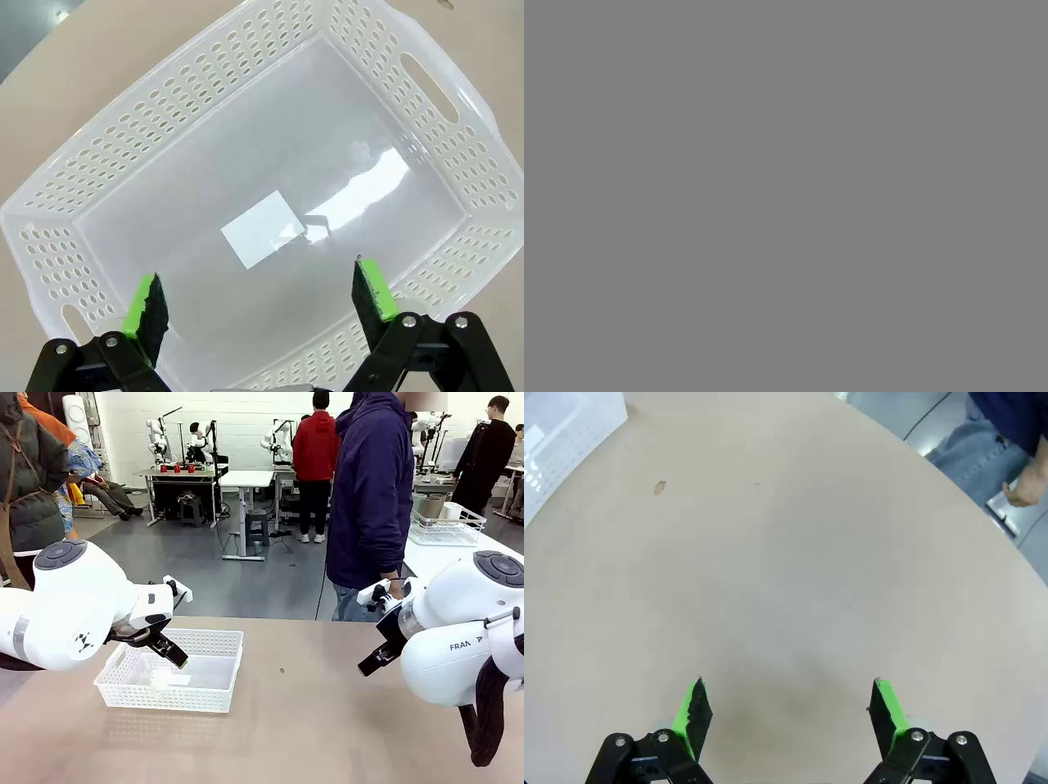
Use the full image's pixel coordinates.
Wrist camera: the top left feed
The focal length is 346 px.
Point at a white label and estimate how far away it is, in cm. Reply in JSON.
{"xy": [262, 229], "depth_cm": 24.4}
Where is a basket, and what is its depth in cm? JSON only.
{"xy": [228, 60], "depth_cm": 22.0}
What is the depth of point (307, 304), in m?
0.23
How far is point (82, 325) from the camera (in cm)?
24.4
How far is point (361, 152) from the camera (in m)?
0.25
